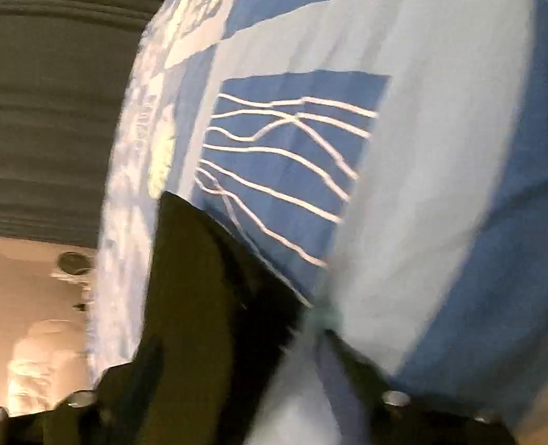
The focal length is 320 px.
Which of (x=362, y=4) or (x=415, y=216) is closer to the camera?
(x=415, y=216)

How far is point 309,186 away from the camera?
134 millimetres

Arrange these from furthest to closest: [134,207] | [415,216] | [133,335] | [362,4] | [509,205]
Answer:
[134,207], [133,335], [362,4], [415,216], [509,205]

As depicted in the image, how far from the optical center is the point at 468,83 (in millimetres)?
75

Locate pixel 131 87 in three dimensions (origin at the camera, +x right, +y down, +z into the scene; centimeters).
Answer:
(-56.9, -57.9, 116.6)

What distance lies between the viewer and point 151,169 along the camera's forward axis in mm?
429

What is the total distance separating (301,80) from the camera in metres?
0.15

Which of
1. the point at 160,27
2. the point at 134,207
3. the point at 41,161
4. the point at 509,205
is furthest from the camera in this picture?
the point at 41,161

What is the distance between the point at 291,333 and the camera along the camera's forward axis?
0.417ft

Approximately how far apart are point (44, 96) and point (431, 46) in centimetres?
301.0

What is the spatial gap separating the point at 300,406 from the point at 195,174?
0.649 ft

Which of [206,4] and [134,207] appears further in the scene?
[134,207]

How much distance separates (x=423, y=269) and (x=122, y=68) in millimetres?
2930

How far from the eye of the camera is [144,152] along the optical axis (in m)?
0.52

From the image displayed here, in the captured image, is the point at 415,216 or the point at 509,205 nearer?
the point at 509,205

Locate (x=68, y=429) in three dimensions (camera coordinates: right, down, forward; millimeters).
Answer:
(-49, 49, 54)

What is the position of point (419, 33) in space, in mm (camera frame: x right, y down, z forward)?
(52, -66, 89)

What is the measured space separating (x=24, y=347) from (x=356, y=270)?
2.20 metres

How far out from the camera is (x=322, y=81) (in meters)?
0.13

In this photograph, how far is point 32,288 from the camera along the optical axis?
7.183ft

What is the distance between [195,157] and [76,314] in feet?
6.97

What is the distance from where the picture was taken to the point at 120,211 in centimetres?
74.9

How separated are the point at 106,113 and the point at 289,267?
9.399ft
